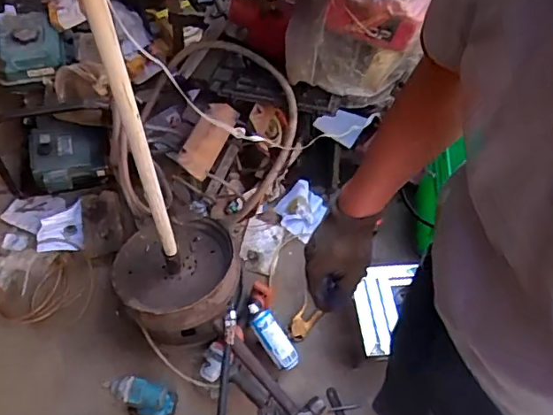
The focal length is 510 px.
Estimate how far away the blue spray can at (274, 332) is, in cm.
136.2
